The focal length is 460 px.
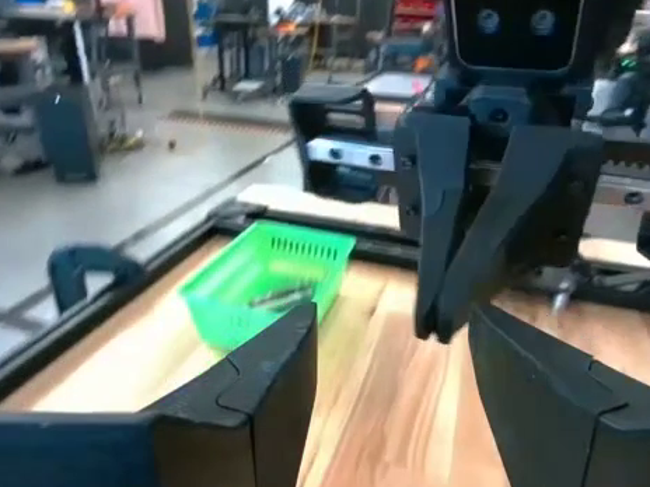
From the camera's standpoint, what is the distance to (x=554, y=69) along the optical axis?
0.523 feet

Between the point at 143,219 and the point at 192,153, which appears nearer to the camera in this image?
the point at 143,219

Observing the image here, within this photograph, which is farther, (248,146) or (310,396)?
(248,146)

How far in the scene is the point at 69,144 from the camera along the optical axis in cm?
313.6

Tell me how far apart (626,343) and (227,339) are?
0.37 meters

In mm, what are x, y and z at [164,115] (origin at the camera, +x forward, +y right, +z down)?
(5055, -1730, -1388)

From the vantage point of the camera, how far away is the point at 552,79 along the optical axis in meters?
0.16

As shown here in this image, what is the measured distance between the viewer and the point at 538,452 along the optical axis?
0.07 meters

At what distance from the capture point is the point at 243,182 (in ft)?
10.78

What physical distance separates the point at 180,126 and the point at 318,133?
15.788 feet

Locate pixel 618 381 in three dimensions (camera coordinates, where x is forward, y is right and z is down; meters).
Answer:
(0.063, 0.043, 0.020)

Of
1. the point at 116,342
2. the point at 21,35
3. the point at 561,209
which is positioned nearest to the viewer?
the point at 561,209

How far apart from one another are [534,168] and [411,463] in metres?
0.23

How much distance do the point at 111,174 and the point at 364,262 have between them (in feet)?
10.90

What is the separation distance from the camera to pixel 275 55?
212.63 inches

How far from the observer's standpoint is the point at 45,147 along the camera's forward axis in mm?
3117

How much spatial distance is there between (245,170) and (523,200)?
3.50 m

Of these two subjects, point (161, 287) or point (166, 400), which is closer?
point (166, 400)

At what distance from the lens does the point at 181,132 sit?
444.6 centimetres

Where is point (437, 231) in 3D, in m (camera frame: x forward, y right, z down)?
(0.143, 0.036, -0.004)

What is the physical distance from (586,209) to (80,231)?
2799mm

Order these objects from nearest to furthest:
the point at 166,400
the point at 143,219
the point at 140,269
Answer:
the point at 166,400
the point at 140,269
the point at 143,219

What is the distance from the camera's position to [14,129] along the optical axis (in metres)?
3.34
